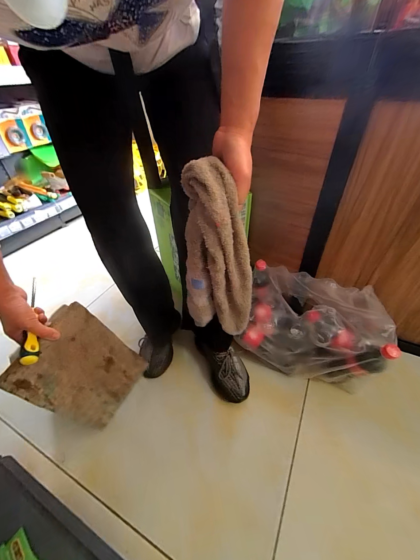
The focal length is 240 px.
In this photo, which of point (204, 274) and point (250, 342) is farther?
point (250, 342)

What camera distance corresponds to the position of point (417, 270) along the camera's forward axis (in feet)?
2.033

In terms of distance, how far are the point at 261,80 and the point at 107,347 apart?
0.566 meters

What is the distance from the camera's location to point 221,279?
1.268 ft

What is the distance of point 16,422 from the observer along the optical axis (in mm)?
637

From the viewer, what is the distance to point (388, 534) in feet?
1.499

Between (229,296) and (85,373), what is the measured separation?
0.361 metres

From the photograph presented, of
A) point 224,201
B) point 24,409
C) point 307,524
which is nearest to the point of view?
point 224,201

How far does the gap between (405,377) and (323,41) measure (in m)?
0.817

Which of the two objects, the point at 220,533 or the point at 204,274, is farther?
the point at 220,533

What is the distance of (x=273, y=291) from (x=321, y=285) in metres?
0.127

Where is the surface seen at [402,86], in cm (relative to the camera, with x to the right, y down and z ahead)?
(34.1, -34.3, 42.1)

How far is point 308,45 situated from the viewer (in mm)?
444

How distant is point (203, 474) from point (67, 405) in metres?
0.357

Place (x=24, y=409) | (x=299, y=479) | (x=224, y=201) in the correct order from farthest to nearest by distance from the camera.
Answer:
(x=24, y=409) → (x=299, y=479) → (x=224, y=201)

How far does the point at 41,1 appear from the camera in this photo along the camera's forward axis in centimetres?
9.4

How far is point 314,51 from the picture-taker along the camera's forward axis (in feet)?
1.457

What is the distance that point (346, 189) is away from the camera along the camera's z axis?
1.846 ft

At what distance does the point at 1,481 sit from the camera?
1.340 ft

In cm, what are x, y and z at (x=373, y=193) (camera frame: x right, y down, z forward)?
(37.1, -19.7, 54.1)

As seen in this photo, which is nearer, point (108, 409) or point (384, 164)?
point (384, 164)

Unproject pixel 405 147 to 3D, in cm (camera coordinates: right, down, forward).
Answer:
(38.8, -26.2, 47.1)

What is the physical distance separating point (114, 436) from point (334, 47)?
983 mm
